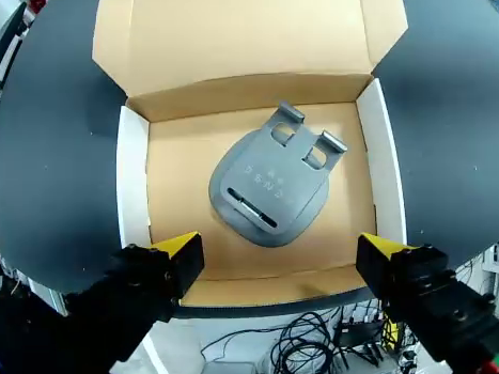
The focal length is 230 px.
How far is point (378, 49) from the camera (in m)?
0.144
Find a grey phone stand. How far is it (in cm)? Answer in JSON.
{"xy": [270, 187], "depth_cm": 14.9}
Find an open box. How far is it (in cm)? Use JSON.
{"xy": [131, 173], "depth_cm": 14.7}
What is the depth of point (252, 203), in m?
0.146
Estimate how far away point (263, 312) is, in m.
0.152
